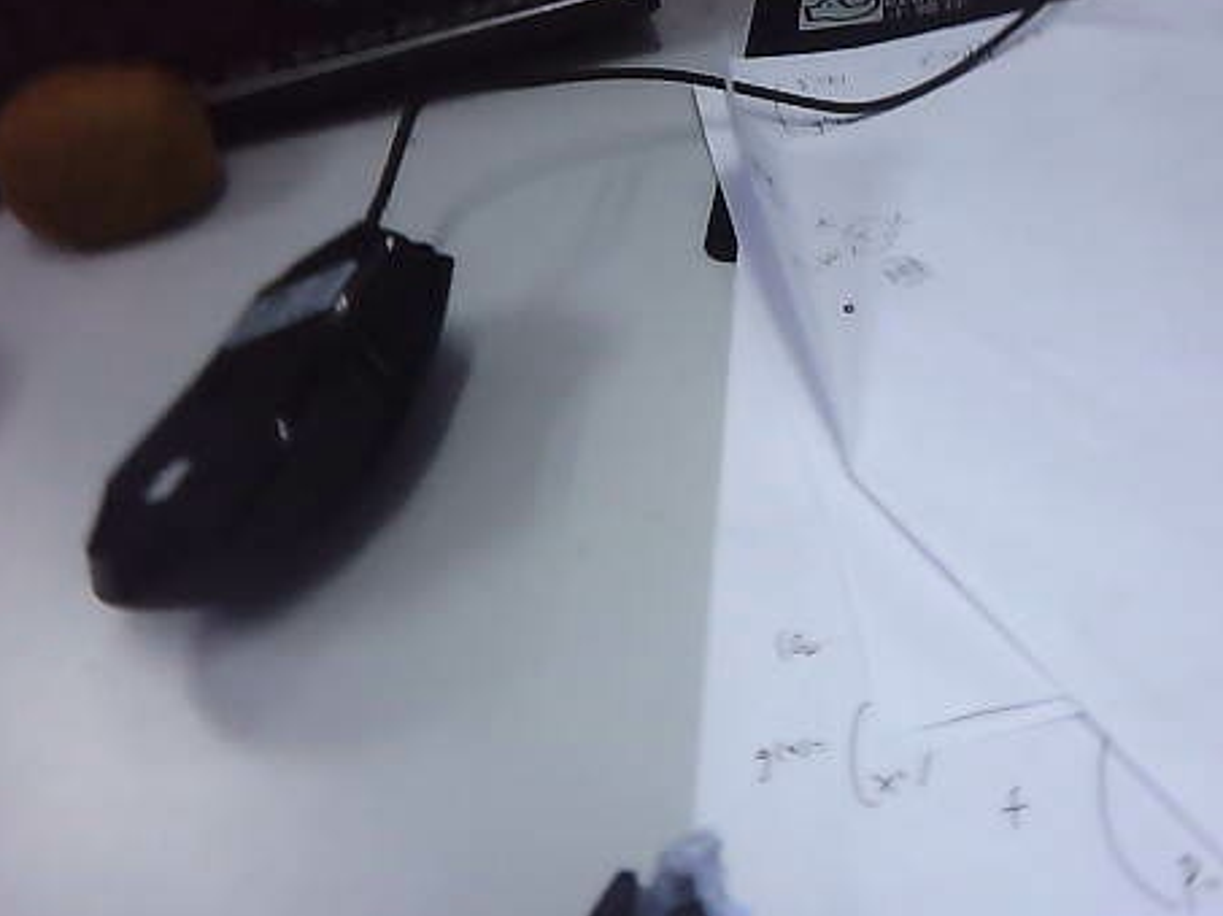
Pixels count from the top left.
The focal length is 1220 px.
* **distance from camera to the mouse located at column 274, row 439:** 26.2 centimeters.
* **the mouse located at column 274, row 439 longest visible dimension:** 10.9 centimeters.
